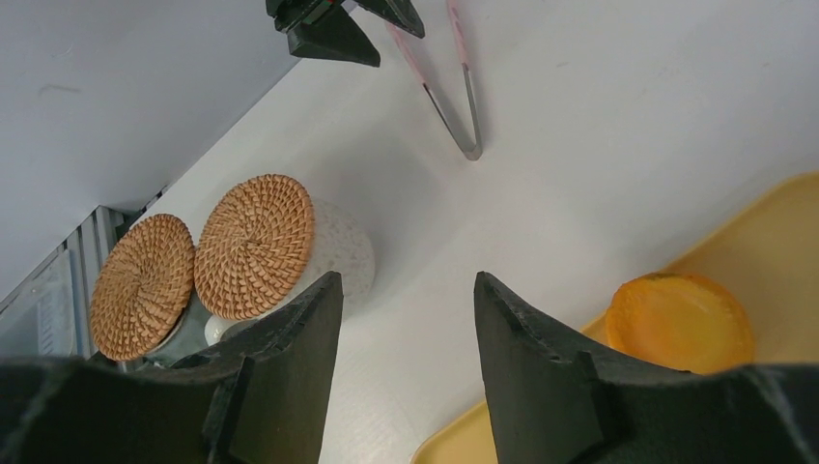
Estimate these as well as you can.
- If this photo were cut into a left photo and a right photo, which one, left or right, would the orange tart at (678, 321) mostly fit into?
- Right
- Suppose a sheet of paper hides the photo's left half. Would most of the yellow tray at (773, 243) be hidden?
- No
- To put the yellow tray at (773, 243) dead centre, is aiming the camera a bit more to the left the correct fix?
- No
